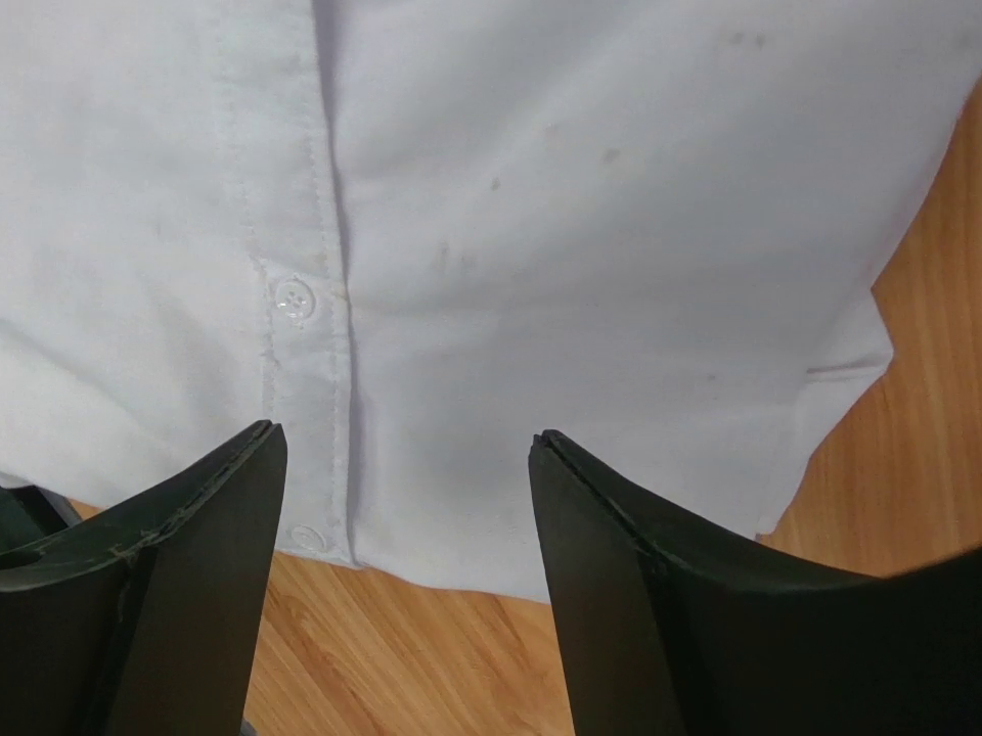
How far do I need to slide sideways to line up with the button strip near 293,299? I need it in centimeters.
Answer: left 3.0
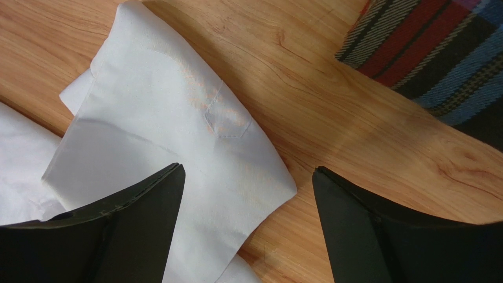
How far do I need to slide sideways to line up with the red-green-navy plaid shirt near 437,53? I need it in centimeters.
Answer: right 7.6
